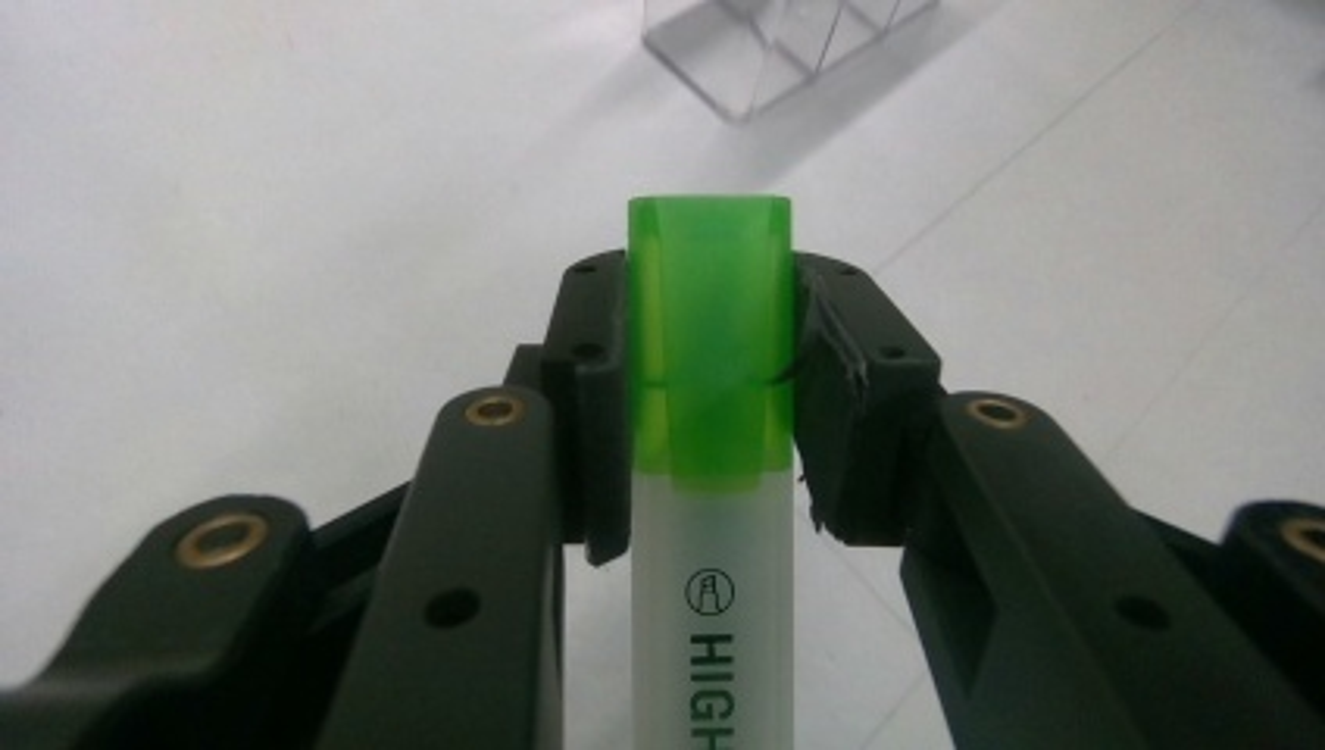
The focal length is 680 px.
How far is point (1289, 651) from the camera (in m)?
0.058
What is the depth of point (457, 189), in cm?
23.7
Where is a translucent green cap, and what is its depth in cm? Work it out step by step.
Location: (710, 242)
Edge pixels: (710, 198), (710, 492)
Size in the image = 492 - 198 = 294 px
Physical size ~ 4.4 cm
Distance from the camera = focal length * physical size / size in the image = 680 * 4.4 / 294 = 10.2 cm
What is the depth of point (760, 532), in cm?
10.7
